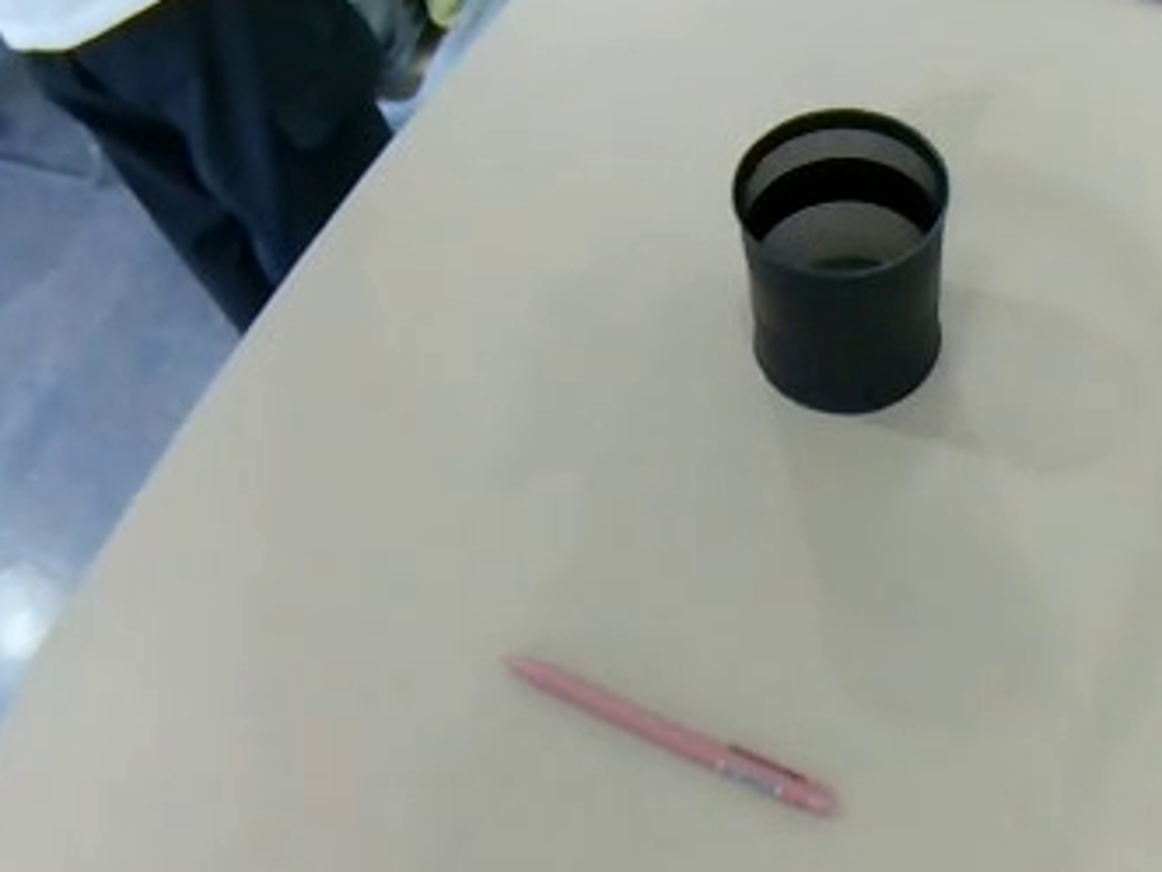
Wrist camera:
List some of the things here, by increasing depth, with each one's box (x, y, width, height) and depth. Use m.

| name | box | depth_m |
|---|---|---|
| pink pen | [504, 655, 332, 161] | 0.478 |
| black cup | [732, 109, 216, 304] | 0.512 |

